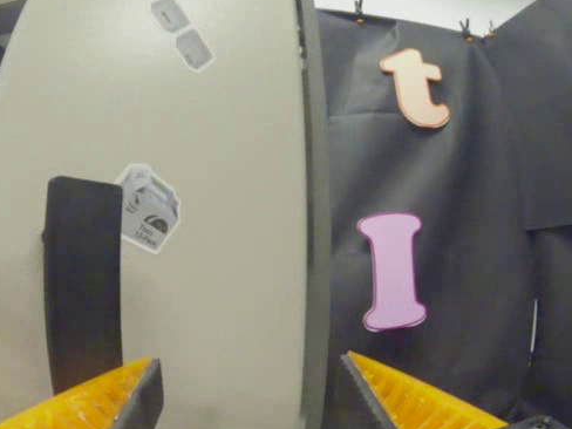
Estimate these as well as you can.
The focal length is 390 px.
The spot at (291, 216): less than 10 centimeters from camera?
no

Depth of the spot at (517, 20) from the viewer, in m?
0.860

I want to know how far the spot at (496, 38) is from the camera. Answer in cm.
97.6

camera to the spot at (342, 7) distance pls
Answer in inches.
41.2

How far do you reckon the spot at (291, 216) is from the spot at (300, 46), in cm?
20.4

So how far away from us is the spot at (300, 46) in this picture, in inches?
14.0

